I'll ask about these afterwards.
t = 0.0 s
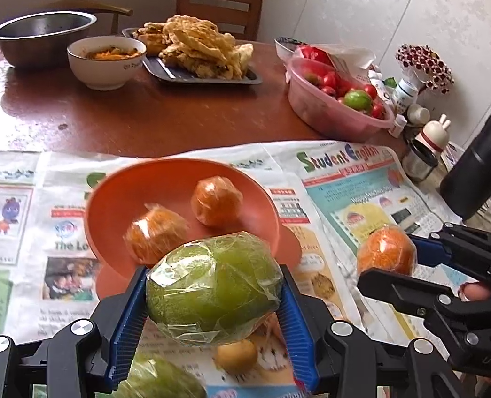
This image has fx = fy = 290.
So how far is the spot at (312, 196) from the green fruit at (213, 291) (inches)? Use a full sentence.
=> Measured in 3D, the distance from the spot at (312, 196) to the green fruit at (213, 291) is 10.1 inches.
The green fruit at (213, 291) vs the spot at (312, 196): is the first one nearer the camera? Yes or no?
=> yes
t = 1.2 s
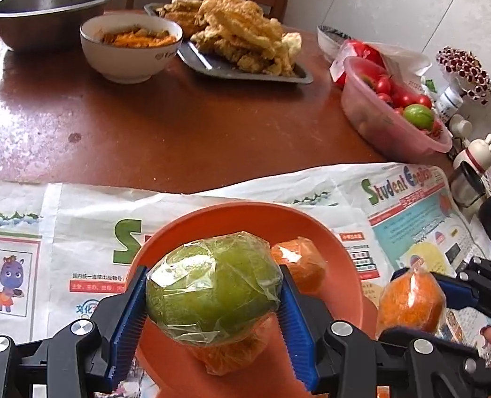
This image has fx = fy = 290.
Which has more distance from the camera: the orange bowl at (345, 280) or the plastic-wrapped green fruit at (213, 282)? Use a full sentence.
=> Of the plastic-wrapped green fruit at (213, 282) and the orange bowl at (345, 280), the camera is farther from the orange bowl.
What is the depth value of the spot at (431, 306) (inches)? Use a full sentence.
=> Along the camera's viewing axis, the spot at (431, 306) is 4.4 inches out.
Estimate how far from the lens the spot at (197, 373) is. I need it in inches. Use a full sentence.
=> In camera coordinates, the spot at (197, 373) has a depth of 5.3 inches.
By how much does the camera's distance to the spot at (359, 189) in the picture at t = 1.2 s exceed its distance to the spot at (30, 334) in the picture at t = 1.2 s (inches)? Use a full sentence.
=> Subtracting the depth of the spot at (30, 334) in the picture at t = 1.2 s from that of the spot at (359, 189) in the picture at t = 1.2 s gives 7.2 inches.
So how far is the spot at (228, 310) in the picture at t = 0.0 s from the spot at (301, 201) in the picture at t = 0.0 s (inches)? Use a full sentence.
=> Measured point to point, the spot at (228, 310) in the picture at t = 0.0 s and the spot at (301, 201) in the picture at t = 0.0 s are 9.3 inches apart.
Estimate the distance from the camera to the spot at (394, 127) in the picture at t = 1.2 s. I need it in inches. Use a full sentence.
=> Measured from the camera, the spot at (394, 127) in the picture at t = 1.2 s is 13.1 inches away.
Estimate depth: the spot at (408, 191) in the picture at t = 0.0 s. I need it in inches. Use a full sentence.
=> The picture puts the spot at (408, 191) in the picture at t = 0.0 s at a depth of 17.0 inches.
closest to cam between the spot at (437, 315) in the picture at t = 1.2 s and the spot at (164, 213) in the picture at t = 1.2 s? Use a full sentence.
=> Between the spot at (437, 315) in the picture at t = 1.2 s and the spot at (164, 213) in the picture at t = 1.2 s, the one more in the foreground is the spot at (437, 315) in the picture at t = 1.2 s.
